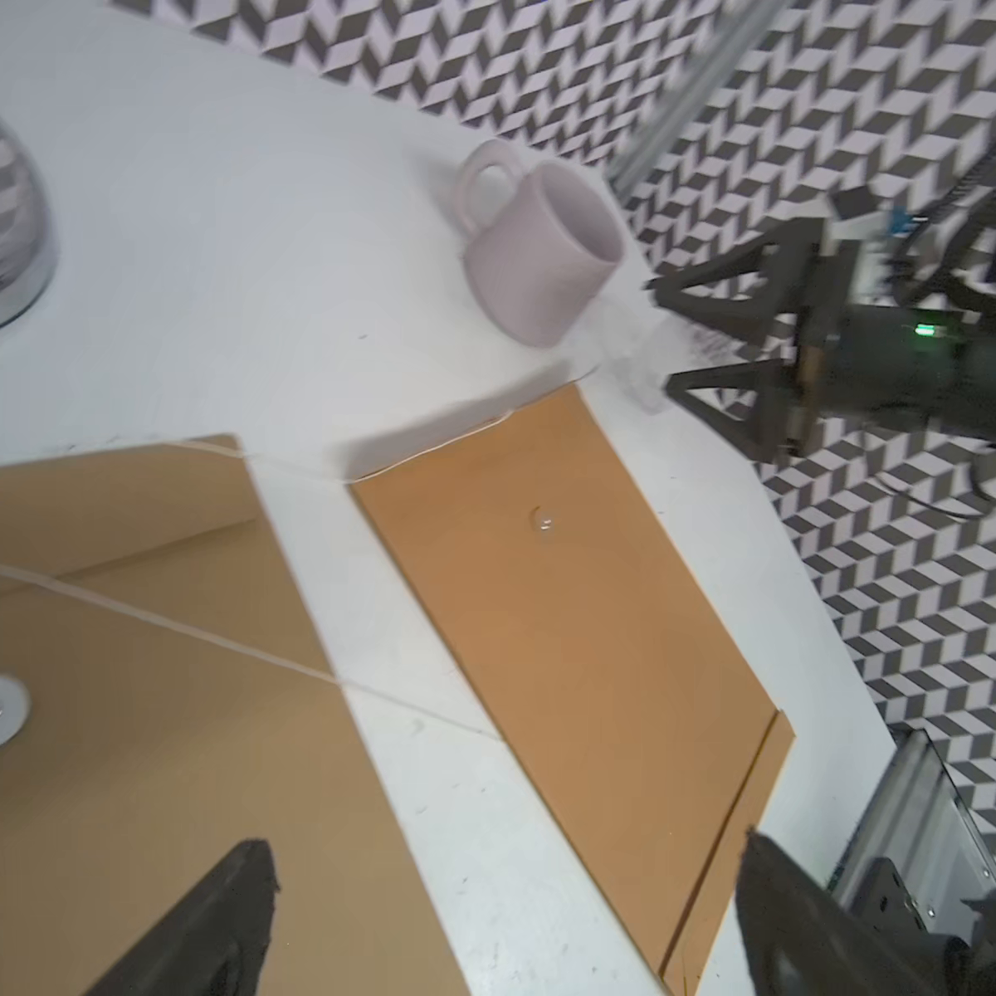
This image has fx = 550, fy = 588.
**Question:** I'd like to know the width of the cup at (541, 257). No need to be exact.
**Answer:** 14 cm

